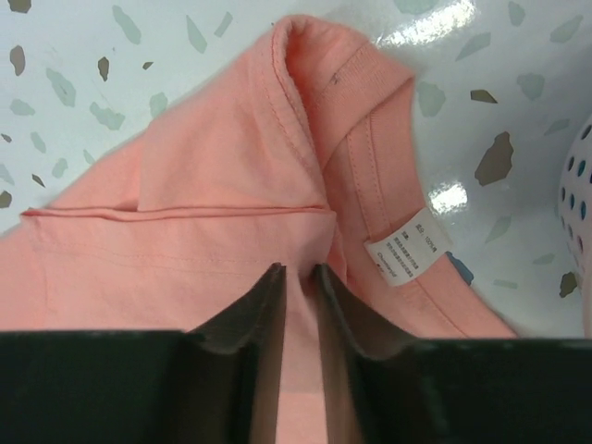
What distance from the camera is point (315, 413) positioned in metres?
0.223

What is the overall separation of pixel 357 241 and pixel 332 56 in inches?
3.19

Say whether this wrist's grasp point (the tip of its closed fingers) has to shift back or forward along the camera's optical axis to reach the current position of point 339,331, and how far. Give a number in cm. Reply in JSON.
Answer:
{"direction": "back", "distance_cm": 6.9}

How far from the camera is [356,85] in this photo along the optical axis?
0.143 m

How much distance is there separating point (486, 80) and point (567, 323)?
0.119m

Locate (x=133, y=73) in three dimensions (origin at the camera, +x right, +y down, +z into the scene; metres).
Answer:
(-0.080, -0.072, 0.169)

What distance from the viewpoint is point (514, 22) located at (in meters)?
0.132

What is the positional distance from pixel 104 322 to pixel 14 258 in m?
0.072

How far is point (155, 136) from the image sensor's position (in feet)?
0.532

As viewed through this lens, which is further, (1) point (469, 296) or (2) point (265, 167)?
(1) point (469, 296)

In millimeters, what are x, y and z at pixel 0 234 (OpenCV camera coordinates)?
(-190, 4, 226)

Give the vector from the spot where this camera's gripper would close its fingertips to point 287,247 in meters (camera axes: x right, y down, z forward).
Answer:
(-0.006, -0.009, 0.011)

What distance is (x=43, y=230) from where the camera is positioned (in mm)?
197

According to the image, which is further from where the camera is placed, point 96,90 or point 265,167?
point 96,90

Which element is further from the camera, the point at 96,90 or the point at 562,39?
the point at 96,90

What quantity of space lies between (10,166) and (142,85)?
102 mm

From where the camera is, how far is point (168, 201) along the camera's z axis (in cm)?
17.2

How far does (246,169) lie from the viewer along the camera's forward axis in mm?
155

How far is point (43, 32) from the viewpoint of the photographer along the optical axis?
0.171 meters

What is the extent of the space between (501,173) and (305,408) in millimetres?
172

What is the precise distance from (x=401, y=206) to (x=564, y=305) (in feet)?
0.293

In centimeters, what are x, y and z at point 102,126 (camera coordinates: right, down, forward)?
(-10.2, -5.1, 18.3)

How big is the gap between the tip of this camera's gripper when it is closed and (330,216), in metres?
0.026

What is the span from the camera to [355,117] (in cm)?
14.9

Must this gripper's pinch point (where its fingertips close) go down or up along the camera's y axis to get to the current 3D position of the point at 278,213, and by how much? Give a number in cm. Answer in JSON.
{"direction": "up", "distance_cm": 2.4}
